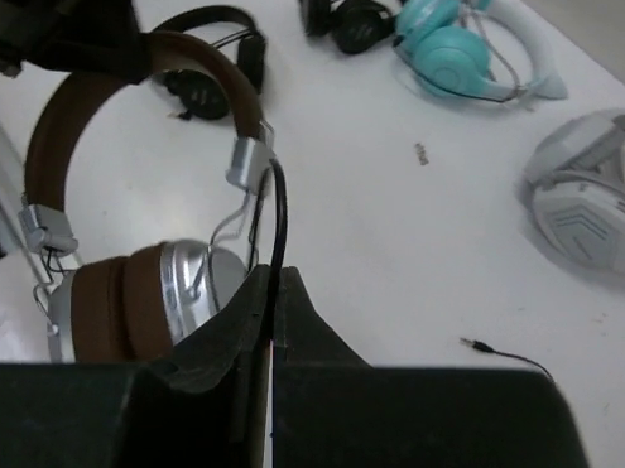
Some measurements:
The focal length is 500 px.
**Give your best guess for how wide the black earcup seen at (357, 25) is. Use m.**
around 0.066 meters

**Which sits further from the lens, the black earcup seen at (357, 25) or the brown headband seen at (83, 92)?**
the black earcup

